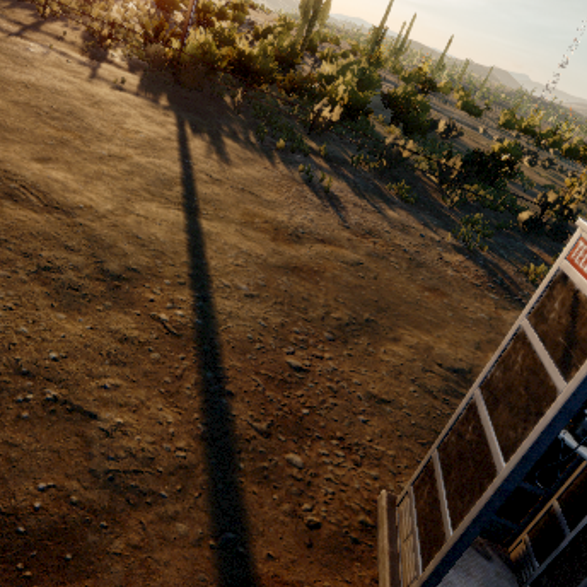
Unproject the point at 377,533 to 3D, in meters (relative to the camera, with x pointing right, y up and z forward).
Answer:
(0.64, -1.87, 4.29)

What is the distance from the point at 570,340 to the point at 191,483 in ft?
8.88

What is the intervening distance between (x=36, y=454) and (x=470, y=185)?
1973 cm

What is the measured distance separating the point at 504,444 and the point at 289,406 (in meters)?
2.36

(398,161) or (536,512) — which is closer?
(536,512)

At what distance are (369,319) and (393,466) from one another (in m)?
2.90

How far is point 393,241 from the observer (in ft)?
37.6

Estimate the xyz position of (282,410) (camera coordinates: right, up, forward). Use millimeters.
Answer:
(-123, -1116, 5180)

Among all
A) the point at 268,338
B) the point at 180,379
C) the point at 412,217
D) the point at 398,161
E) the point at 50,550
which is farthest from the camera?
the point at 398,161

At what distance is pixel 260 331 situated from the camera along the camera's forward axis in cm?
625

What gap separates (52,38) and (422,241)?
1247 cm

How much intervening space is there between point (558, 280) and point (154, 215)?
229 inches

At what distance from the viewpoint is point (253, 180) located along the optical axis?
11.5m

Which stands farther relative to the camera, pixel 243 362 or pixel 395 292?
pixel 395 292

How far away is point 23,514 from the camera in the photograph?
3255 mm

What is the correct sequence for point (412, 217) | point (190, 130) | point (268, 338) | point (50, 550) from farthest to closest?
point (412, 217), point (190, 130), point (268, 338), point (50, 550)

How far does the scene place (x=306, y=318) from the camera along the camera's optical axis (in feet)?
23.1

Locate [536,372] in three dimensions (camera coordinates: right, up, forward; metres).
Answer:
(1.39, -0.46, 3.29)

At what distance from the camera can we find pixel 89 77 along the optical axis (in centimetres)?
1360

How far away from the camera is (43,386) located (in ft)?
13.9

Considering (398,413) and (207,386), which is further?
(398,413)

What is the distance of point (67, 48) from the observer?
15489 mm

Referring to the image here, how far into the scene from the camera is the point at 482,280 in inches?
449
